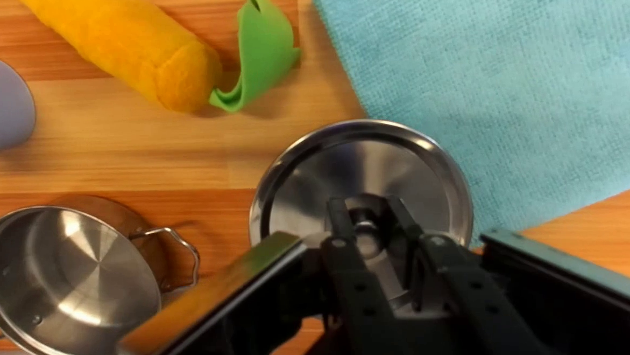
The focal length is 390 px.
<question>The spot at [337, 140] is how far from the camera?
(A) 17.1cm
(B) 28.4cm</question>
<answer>(A)</answer>
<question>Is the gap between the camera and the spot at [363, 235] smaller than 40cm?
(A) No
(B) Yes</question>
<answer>(B)</answer>
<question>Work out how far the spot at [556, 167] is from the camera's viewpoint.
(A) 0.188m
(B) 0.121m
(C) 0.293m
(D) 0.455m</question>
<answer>(A)</answer>
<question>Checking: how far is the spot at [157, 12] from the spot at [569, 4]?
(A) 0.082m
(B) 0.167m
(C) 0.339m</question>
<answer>(B)</answer>
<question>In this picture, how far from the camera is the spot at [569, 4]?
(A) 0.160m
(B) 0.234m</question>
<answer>(A)</answer>
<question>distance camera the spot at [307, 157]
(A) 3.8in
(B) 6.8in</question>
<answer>(B)</answer>
